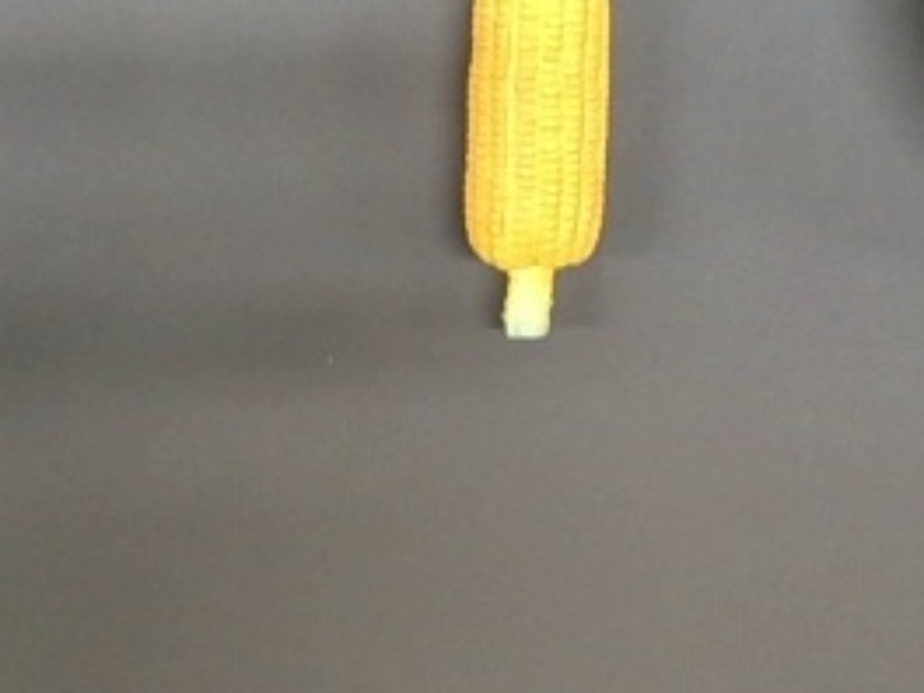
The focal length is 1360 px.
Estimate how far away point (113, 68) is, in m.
0.513
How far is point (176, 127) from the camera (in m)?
0.519
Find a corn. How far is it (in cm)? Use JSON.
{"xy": [533, 180], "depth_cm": 47.9}
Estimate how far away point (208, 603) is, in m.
0.573
